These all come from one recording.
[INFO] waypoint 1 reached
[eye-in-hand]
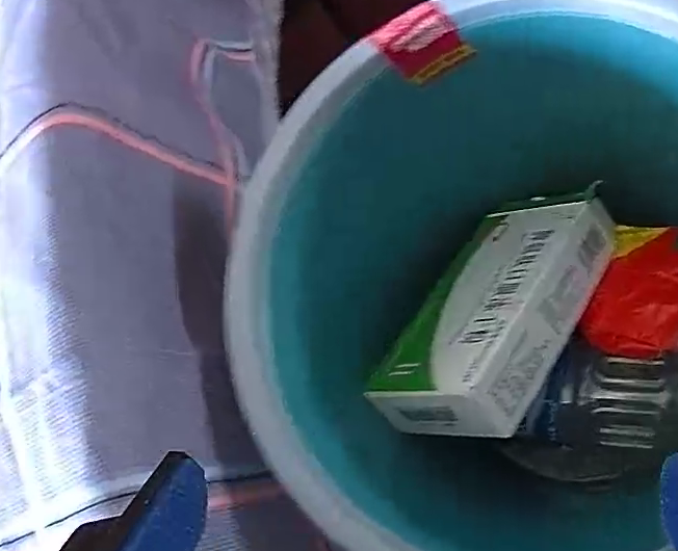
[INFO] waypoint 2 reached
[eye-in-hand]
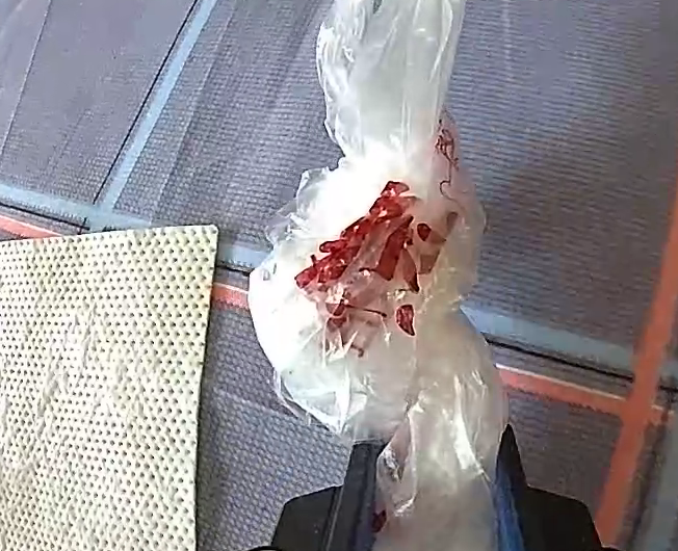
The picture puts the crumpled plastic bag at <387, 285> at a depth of eleven centimetres.
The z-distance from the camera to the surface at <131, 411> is seventeen centimetres.
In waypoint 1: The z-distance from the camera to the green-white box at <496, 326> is twenty-eight centimetres.
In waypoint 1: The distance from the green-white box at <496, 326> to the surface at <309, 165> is eleven centimetres.
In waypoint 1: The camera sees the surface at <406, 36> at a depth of twenty-five centimetres.
